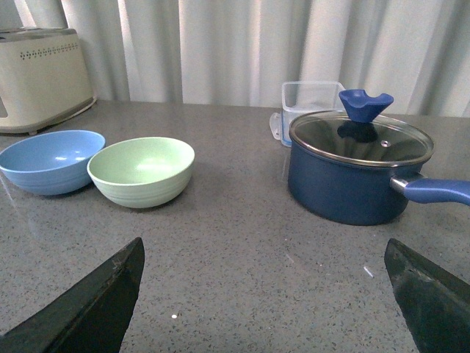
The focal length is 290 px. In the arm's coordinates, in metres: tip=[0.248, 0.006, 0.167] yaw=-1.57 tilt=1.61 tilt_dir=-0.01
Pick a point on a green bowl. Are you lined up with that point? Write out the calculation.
Green bowl: at (141, 173)
Where the gripper would land if lowered straight down: below the image
Gap right in the image ≈ -0.152 m
Gap up in the image ≈ 0.316 m
Image right, in the arm's axes = (cos(yaw), sin(yaw)) = (cos(-1.57), sin(-1.57)) = (0.001, -1.000)
Image up, in the arm's axes = (-sin(yaw), cos(yaw)) = (1.000, 0.001)
Move = gap right × image right + gap up × image up = -0.152 × (0.001, -1.000) + 0.316 × (1.000, 0.001) = (0.316, 0.152) m
Target = tip + move = (0.248, 0.006) + (0.316, 0.152) = (0.564, 0.158) m
Length of the move = √(0.316² + 0.152²) = 0.351 m
Lined up (within 0.02 m)? 0.351 ≥ 0.02, so no
